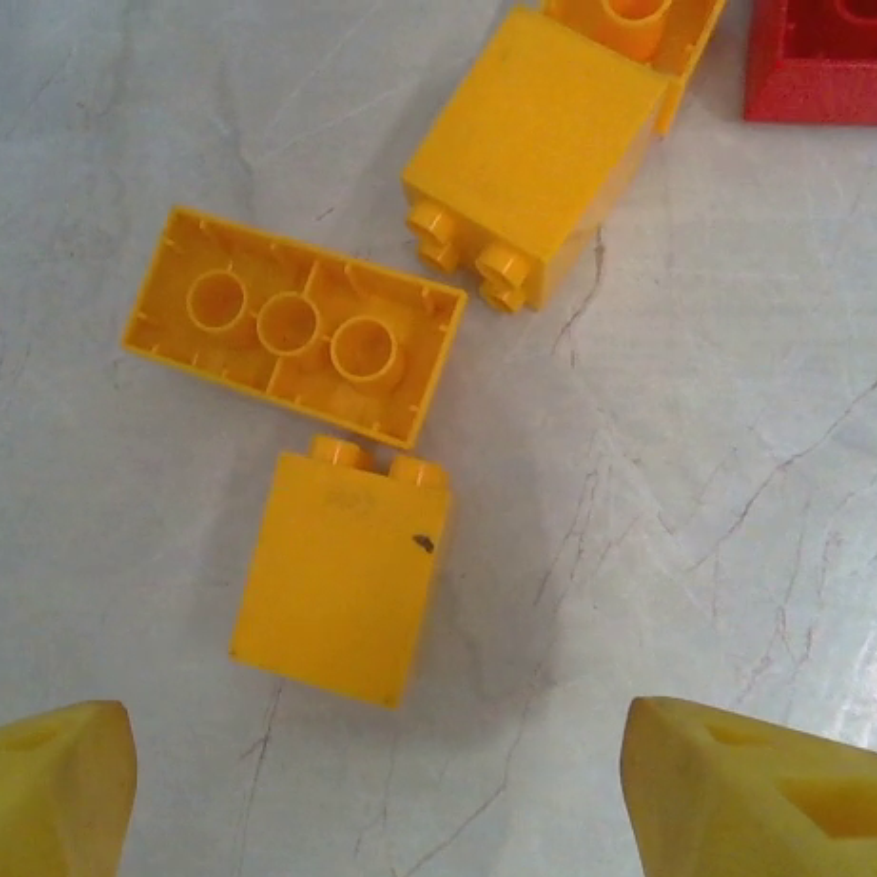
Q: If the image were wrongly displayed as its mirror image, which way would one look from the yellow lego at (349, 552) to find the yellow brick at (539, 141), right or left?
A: left
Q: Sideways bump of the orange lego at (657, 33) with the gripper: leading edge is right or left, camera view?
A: right
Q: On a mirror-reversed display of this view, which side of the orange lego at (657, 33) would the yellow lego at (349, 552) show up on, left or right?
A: right
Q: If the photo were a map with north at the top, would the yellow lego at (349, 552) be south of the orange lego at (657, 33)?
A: yes
